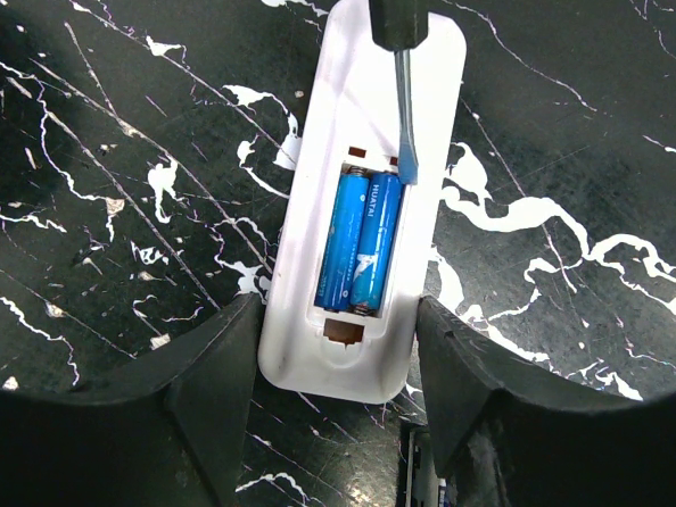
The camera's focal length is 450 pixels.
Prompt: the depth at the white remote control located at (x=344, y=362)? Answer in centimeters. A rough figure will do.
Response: 14 cm

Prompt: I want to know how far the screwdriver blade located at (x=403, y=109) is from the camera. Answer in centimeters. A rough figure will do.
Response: 12 cm

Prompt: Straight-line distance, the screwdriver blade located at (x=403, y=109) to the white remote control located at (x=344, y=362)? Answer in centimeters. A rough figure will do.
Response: 8 cm

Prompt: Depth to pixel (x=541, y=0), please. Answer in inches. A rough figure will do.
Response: 7 in

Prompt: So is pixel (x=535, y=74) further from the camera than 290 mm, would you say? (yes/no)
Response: No

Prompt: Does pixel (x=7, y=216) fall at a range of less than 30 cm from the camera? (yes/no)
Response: Yes

